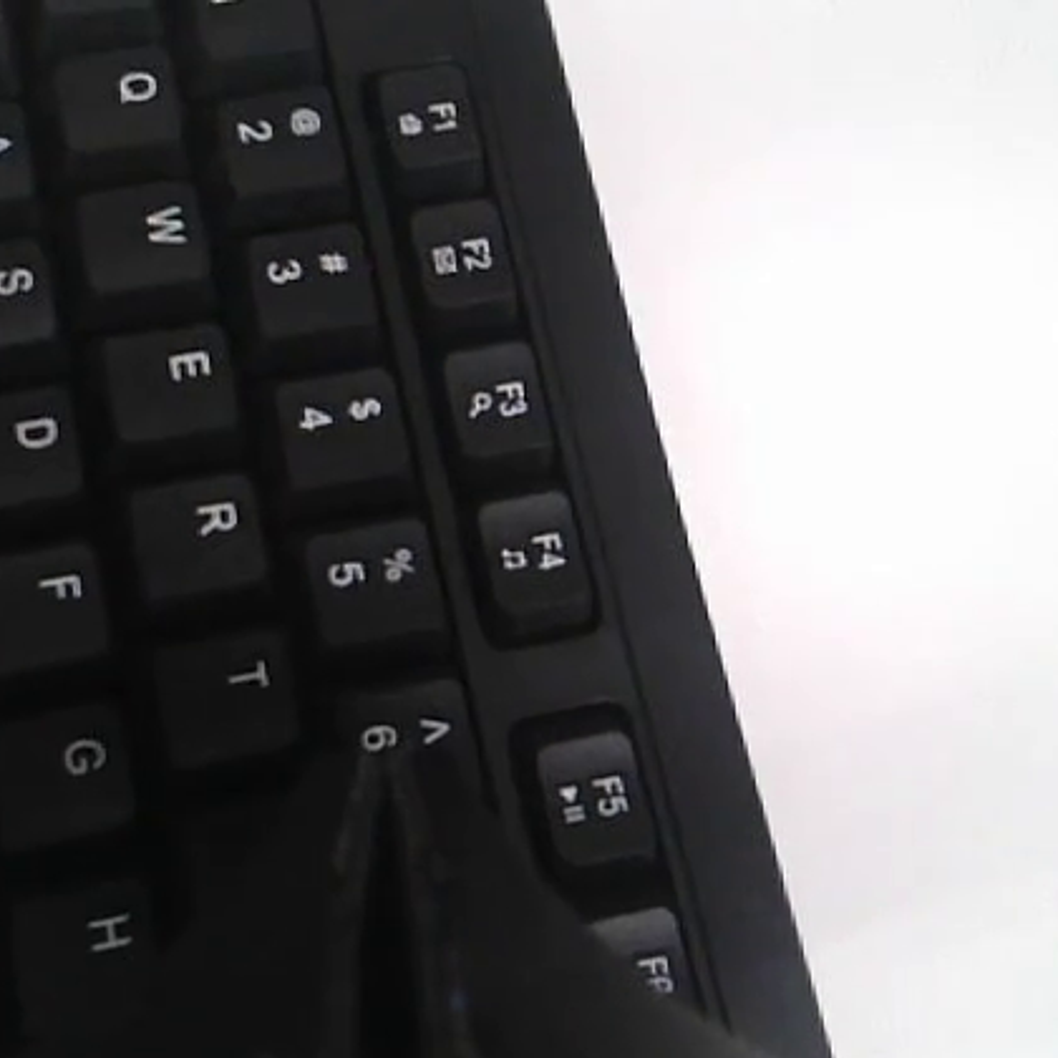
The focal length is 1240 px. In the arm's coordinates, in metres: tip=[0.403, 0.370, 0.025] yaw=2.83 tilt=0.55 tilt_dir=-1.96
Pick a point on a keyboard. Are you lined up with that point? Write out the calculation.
Keyboard: at (16, 429)
Going straight down, the gripper lands at: (370, 891)
Error right in the picture ≈ -0.043 m
Error up in the picture ≈ 0.051 m
Picture right, in the arm's axes = (cos(yaw), sin(yaw)) = (cos(2.83), sin(2.83)) = (-0.952, 0.307)
Picture up, in the arm's axes = (-sin(yaw), cos(yaw)) = (-0.307, -0.952)
Move = error right · picture right + error up · picture up = -0.043 · (-0.952, 0.307) + 0.051 · (-0.307, -0.952) = (0.025, -0.062) m
Target = tip + move = (0.403, 0.370) + (0.025, -0.062) = (0.428, 0.308) m
Distance to move = √(0.025² + (-0.062)²) = 0.067 m
Lined up (within 0.02 m)? 0.067 ≥ 0.02, so no
